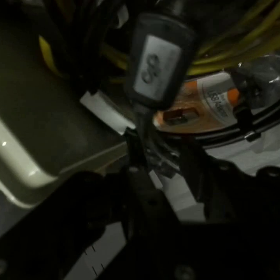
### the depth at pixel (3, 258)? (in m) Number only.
0.074

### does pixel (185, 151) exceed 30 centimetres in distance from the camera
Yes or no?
no

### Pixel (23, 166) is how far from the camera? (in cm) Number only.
11.9

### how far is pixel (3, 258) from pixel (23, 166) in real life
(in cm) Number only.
5.1

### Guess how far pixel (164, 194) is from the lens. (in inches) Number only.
3.8

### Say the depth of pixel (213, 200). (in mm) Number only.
116

